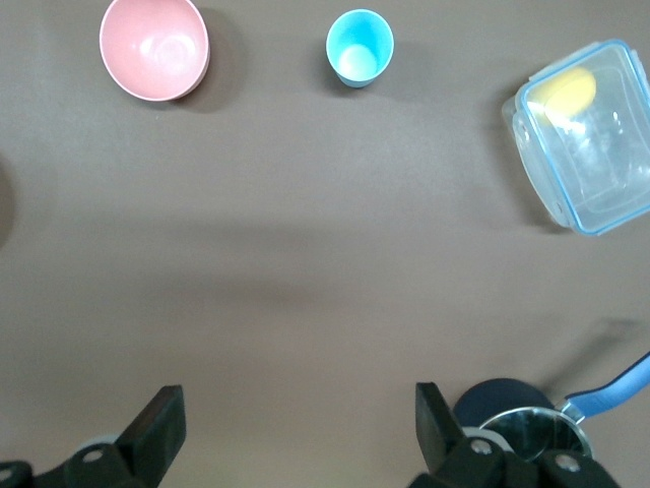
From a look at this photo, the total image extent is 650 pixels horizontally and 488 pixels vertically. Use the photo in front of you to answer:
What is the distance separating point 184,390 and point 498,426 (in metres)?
0.459

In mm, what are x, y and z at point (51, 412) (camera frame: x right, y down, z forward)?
(-443, 267, 625)

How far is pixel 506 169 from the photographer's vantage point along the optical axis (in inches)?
21.14

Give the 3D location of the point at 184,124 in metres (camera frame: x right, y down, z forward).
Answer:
(-0.199, -0.169, 0.545)

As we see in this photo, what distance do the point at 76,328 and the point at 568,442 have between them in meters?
0.725

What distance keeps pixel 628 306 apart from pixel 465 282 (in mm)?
236

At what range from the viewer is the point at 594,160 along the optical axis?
1.559 ft

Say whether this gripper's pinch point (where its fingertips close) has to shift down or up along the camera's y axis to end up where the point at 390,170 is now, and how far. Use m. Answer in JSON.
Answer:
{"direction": "up", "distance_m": 0.164}

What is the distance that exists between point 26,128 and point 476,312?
0.698 m

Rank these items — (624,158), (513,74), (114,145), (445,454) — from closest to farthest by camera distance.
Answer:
(445,454), (624,158), (513,74), (114,145)

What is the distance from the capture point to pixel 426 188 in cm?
54.6

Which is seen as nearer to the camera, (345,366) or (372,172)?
(372,172)

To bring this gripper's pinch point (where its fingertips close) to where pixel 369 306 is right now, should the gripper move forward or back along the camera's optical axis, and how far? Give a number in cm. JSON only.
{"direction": "forward", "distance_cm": 41.1}

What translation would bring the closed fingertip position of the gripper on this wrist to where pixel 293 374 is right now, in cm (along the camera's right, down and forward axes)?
(-4.2, 13.6, 43.3)

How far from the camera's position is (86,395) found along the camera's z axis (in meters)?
0.618

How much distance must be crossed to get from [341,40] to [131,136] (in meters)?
0.318

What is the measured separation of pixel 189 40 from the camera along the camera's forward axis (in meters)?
0.518

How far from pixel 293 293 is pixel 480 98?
0.374m

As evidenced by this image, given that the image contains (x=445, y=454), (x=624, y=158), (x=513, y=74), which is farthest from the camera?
(x=513, y=74)

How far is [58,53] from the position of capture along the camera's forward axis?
538 millimetres

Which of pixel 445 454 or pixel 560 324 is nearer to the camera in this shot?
pixel 445 454

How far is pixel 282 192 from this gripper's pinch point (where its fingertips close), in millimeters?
416

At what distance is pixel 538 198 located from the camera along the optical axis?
542 mm

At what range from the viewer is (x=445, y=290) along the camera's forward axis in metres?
0.567

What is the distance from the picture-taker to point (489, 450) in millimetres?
101

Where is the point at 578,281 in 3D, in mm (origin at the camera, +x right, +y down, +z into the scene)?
(359, 51, 557)

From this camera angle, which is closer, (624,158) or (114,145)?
(624,158)
